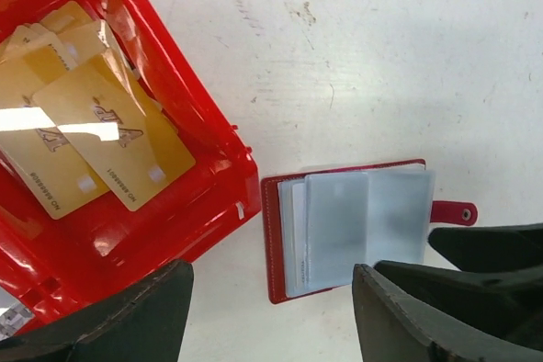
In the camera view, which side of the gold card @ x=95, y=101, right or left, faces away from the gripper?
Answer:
left
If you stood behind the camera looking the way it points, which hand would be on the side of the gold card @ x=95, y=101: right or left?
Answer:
left
